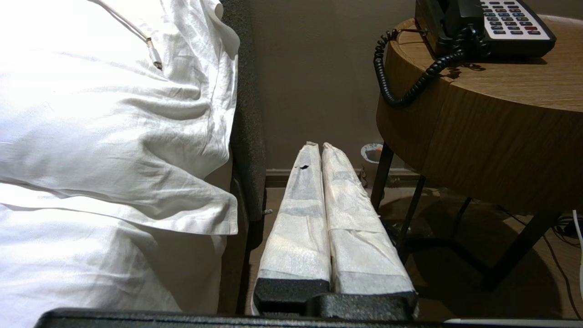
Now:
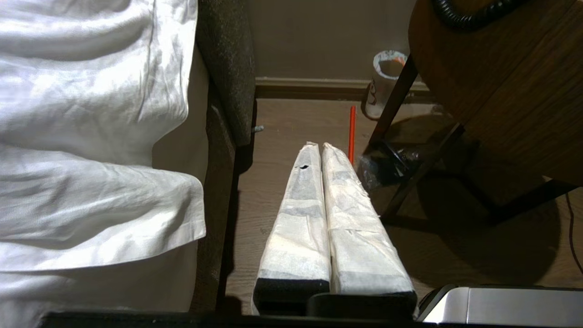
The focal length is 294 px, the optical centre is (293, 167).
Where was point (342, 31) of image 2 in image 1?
[334, 130]
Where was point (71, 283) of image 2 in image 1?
[155, 244]
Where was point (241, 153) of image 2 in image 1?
[253, 228]
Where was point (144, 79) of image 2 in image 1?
[207, 133]
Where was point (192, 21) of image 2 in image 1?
[232, 108]
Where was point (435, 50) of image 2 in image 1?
[391, 125]
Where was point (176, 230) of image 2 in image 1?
[219, 223]
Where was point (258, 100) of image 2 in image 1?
[268, 189]
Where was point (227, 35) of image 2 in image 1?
[248, 127]
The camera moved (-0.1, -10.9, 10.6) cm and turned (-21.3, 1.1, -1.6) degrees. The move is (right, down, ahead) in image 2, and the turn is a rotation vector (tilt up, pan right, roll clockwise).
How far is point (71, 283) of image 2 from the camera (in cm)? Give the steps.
In image 1: (155, 244)
Lens distortion: small
Without the rotation = (155, 244) rotated by (21.3, -1.1, 1.6) degrees = (151, 129)
Shift in y = 129 - 283 = -154 px
Pixels from centre = 129 - 167 = -38 px
Depth = (focal length · move down - pixels from centre · move ahead) / shift = (294 · (-10.9) - (-38) · 10.6) / (-154) = (-3204.6 - (-402.8)) / (-154) = -2801.8 / (-154) = 18.2 cm
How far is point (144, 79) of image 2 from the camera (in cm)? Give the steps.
In image 1: (207, 133)
Lens distortion: small
Without the rotation = (207, 133) rotated by (21.3, -1.1, 1.6) degrees = (192, 8)
Shift in y = 8 - 79 = -71 px
Pixels from centre = 8 - 167 = -159 px
Depth = (focal length · move down - pixels from centre · move ahead) / shift = (294 · (-10.9) - (-159) · 10.6) / (-71) = (-3204.6 - (-1685.4)) / (-71) = -1519.2 / (-71) = 21.4 cm
